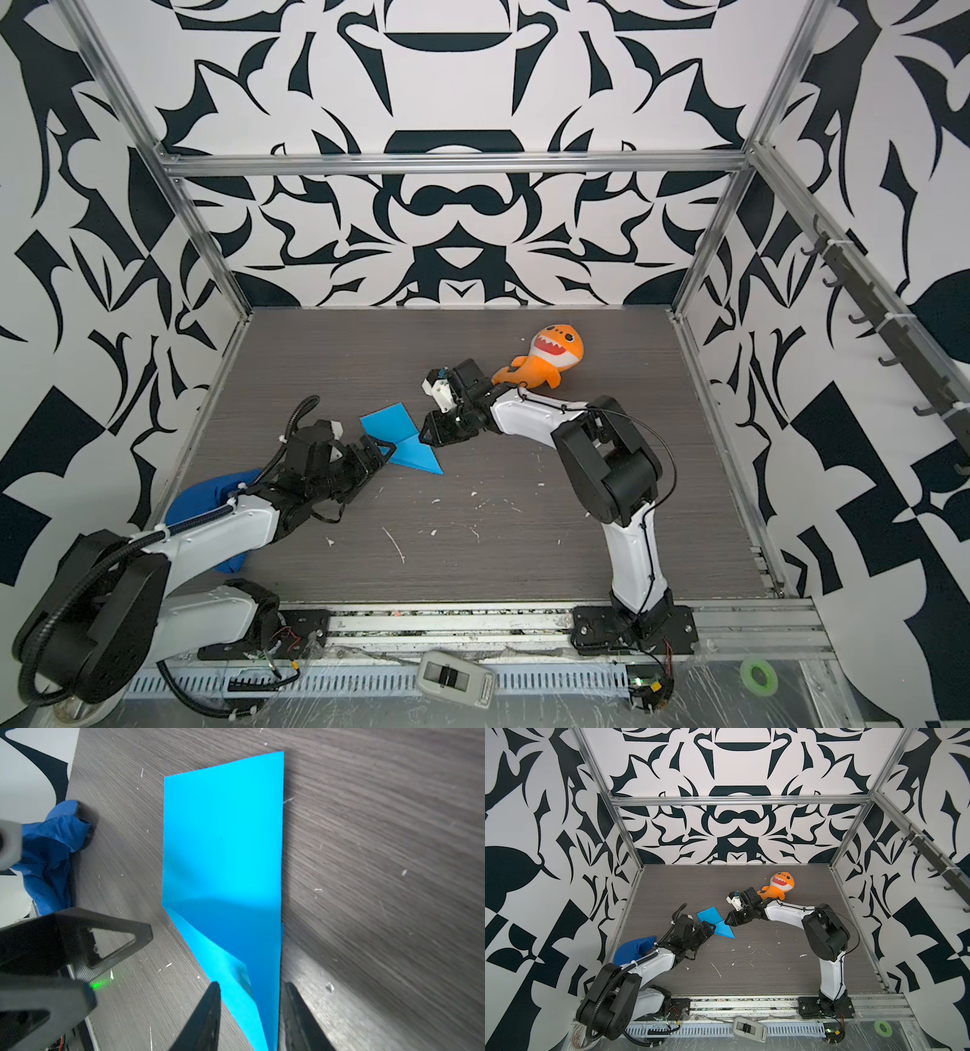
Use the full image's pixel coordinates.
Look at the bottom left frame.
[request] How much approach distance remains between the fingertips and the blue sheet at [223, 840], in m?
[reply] 0.085 metres
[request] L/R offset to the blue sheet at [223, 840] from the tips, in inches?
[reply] 0.8 inches left
